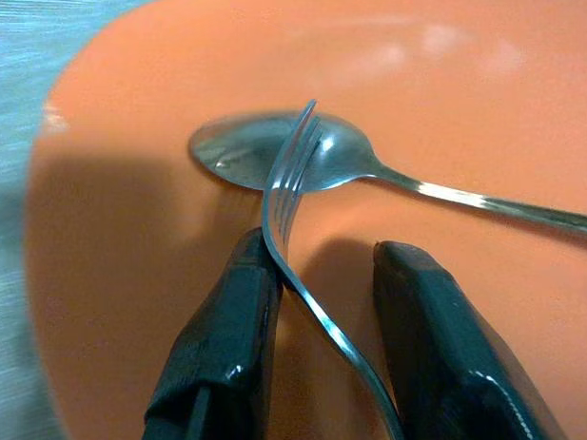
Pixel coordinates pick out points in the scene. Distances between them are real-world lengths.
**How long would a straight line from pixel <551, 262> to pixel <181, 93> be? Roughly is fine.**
Close to 132 millimetres.

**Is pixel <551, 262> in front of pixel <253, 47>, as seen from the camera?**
yep

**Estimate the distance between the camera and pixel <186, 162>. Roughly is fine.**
127 millimetres, roughly.

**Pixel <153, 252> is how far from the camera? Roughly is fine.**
It's 109 millimetres away.

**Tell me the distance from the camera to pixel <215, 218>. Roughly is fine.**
116 millimetres from the camera.

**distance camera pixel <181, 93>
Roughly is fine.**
I'd say 143 millimetres.

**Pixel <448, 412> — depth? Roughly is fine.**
Roughly 60 millimetres from the viewpoint.

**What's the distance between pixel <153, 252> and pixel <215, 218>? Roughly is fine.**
Straight line: 20 millimetres.

